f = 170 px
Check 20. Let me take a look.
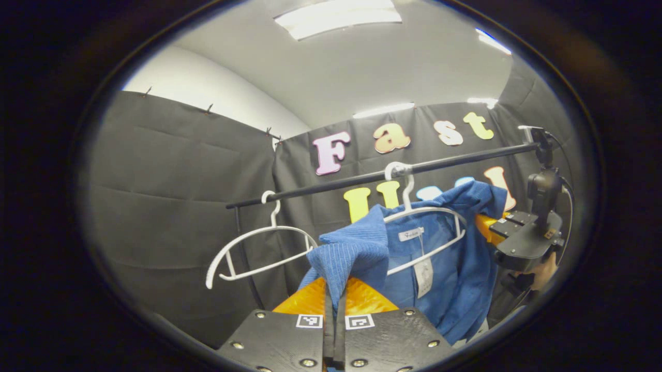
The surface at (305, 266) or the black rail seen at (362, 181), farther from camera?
I think the surface at (305, 266).
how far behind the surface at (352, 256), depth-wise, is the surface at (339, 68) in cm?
The surface at (339, 68) sits 154.0cm further back.
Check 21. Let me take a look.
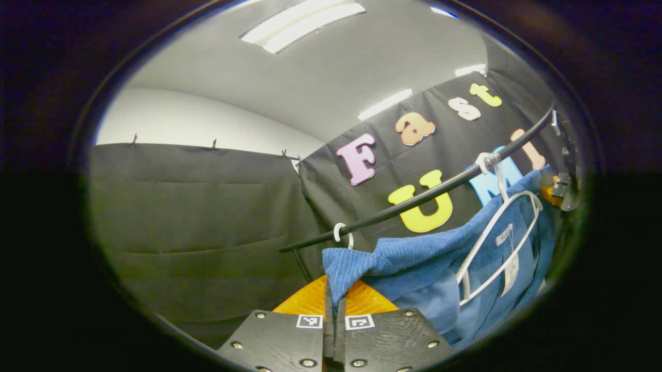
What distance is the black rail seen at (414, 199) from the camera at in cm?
Around 24.5cm.
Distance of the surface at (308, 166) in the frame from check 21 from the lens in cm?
I'd say 130.8cm.
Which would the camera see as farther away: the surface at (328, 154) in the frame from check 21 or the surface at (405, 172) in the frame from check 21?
Farther: the surface at (328, 154) in the frame from check 21
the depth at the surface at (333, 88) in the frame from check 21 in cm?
That's 195.4cm.
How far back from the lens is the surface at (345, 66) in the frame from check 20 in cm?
I'd estimate 161.3cm.
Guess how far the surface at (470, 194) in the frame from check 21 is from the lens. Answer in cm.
61.7cm or so.
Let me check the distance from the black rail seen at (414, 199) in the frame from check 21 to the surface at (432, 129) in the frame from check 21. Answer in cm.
It comes to 84.6cm.
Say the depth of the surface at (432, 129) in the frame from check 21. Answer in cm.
That's 80.6cm.
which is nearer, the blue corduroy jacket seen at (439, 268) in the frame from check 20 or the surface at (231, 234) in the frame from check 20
I'd say the blue corduroy jacket seen at (439, 268) in the frame from check 20.
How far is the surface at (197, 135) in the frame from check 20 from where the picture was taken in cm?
The camera is 75.8cm from the surface at (197, 135) in the frame from check 20.
